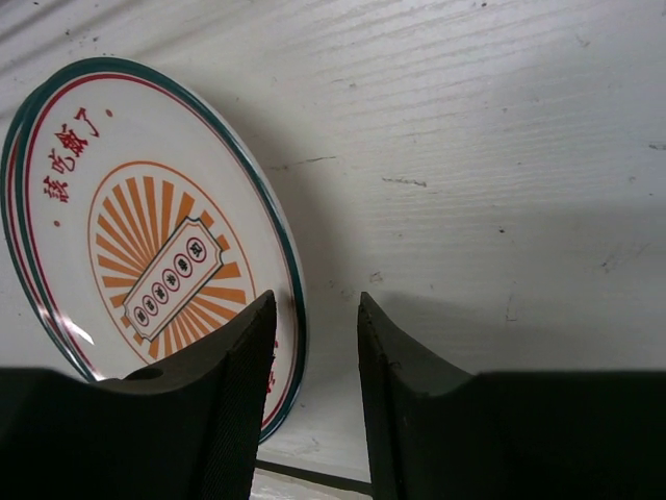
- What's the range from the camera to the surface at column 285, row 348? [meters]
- around 0.176 m
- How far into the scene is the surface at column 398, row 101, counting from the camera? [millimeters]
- around 138 mm
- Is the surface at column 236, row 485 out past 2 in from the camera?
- yep
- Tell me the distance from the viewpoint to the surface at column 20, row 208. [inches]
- around 8.6 in
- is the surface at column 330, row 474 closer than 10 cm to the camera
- nope
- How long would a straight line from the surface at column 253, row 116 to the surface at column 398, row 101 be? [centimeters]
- around 5.9 cm
